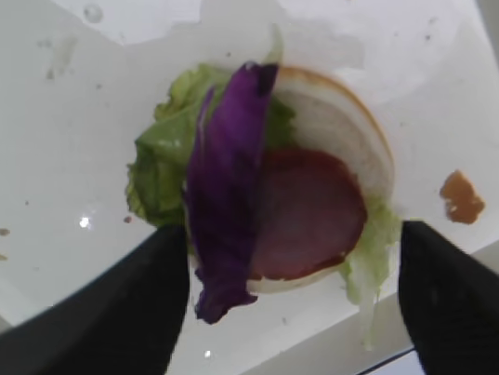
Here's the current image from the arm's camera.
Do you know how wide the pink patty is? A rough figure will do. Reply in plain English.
The pink patty: about 38 mm.
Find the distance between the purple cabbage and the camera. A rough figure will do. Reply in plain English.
It's about 138 mm away.
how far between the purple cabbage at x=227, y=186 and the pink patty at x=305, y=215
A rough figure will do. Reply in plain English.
Looks like 31 mm.
